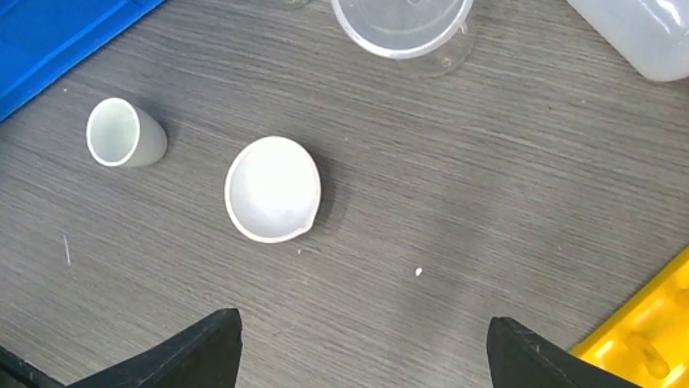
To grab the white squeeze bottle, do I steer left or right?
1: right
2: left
1
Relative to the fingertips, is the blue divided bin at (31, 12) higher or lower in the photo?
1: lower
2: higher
2
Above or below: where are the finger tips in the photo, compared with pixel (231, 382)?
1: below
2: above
2
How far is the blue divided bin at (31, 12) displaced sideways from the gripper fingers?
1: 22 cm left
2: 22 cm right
1
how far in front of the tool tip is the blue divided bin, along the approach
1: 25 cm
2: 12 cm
1
